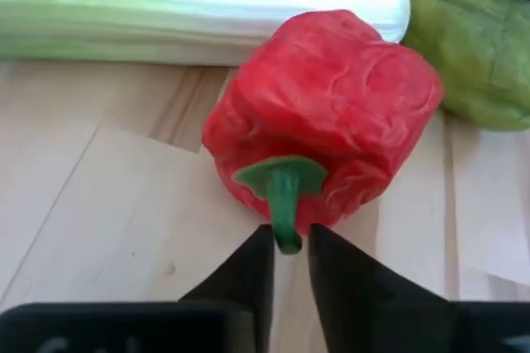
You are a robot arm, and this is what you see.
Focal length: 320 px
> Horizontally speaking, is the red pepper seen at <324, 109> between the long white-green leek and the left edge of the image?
no
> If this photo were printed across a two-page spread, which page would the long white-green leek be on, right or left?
left
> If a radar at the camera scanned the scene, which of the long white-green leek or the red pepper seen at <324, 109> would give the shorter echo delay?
the red pepper
